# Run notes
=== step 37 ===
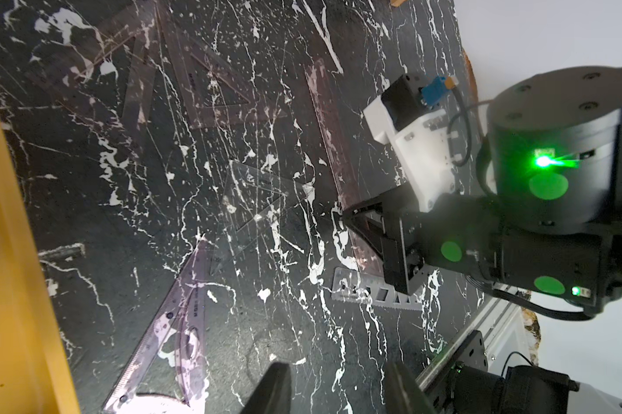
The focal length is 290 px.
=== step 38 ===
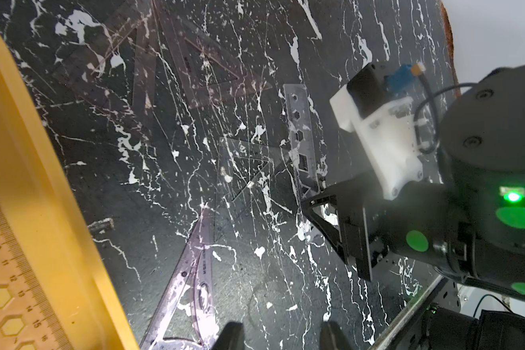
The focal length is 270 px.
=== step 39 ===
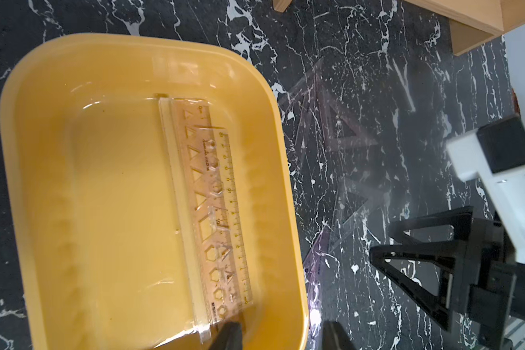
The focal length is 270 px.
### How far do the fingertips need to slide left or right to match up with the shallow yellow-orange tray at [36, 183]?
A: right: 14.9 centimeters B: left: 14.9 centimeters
B

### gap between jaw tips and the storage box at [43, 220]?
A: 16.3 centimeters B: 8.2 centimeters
A

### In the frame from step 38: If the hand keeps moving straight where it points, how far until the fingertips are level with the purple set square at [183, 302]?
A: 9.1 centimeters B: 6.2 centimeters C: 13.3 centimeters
A

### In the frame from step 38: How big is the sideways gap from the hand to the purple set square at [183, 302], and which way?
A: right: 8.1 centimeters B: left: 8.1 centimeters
B

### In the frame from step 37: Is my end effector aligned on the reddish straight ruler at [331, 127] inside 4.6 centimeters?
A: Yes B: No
A

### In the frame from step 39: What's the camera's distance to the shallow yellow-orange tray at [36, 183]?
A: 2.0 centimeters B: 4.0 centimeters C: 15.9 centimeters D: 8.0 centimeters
C

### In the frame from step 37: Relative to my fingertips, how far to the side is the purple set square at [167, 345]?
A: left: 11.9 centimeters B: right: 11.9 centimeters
A

